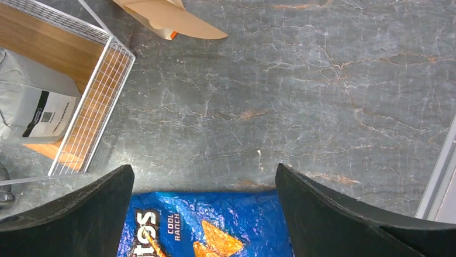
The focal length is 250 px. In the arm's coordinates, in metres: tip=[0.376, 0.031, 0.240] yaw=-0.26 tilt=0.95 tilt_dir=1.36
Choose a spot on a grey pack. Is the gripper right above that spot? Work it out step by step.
Grey pack: at (10, 105)
Going straight down, the gripper lands at: (217, 162)
Offset right in the image ≈ -0.223 m
Offset up in the image ≈ 0.068 m
Image right, in the arm's axes = (cos(yaw), sin(yaw)) = (cos(-0.26), sin(-0.26)) = (0.966, -0.257)
Image up, in the arm's axes = (-sin(yaw), cos(yaw)) = (0.257, 0.966)
Move = offset right × image right + offset up × image up = -0.223 × (0.966, -0.257) + 0.068 × (0.257, 0.966) = (-0.198, 0.123) m
New position = tip + move = (0.376, 0.031) + (-0.198, 0.123) = (0.178, 0.154) m
Distance to move = √((-0.198)² + 0.123²) = 0.233 m
Lined up (within 0.02 m)? 0.233 ≥ 0.02, so no
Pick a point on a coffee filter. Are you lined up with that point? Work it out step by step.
Coffee filter: at (166, 15)
Going straight down, the gripper lands at: (217, 162)
Offset right in the image ≈ -0.062 m
Offset up in the image ≈ 0.198 m
Image right, in the arm's axes = (cos(yaw), sin(yaw)) = (cos(-0.26), sin(-0.26)) = (0.966, -0.257)
Image up, in the arm's axes = (-sin(yaw), cos(yaw)) = (0.257, 0.966)
Move = offset right × image right + offset up × image up = -0.062 × (0.966, -0.257) + 0.198 × (0.257, 0.966) = (-0.009, 0.207) m
New position = tip + move = (0.376, 0.031) + (-0.009, 0.207) = (0.367, 0.238) m
Distance to move = √((-0.009)² + 0.207²) = 0.207 m
Lined up (within 0.02 m)? 0.207 ≥ 0.02, so no
